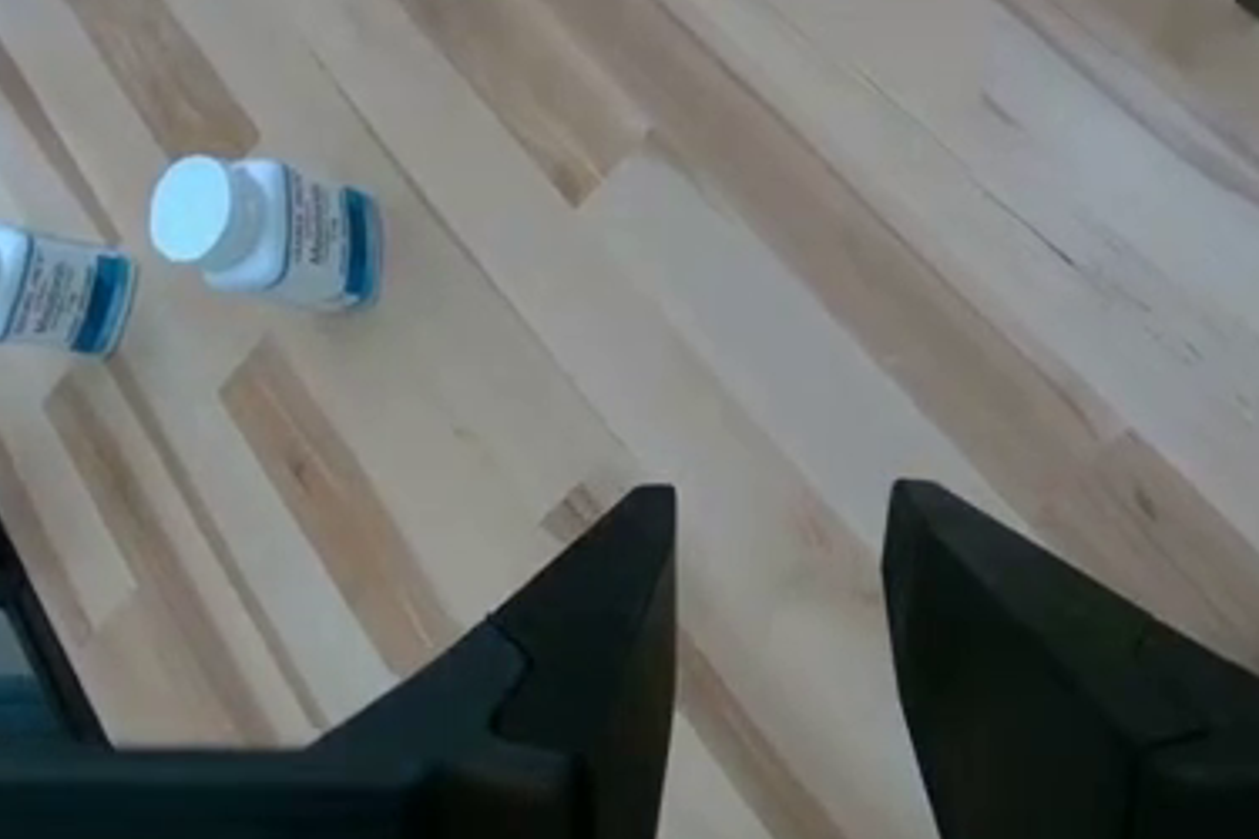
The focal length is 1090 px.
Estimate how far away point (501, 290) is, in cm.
42.7
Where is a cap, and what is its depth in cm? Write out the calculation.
Position in the image: (203, 192)
Edges: (188, 264), (214, 160)
Apparent size = √((214 - 188)² + (264 - 160)²) = 107 px
Physical size ≈ 3.8 cm
Distance from the camera = focal length × physical size / apparent size = 1090 × 3.8 / 107 = 38.7 cm
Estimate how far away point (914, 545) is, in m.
0.094
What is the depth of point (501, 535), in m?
0.413
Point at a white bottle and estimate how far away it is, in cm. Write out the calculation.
Position in the image: (270, 226)
Edges: (151, 203), (376, 255)
Apparent size = √((376 - 151)² + (255 - 203)²) = 231 px
Physical size ≈ 8.5 cm
Distance from the camera = focal length × physical size / apparent size = 1090 × 8.5 / 231 = 40.1 cm
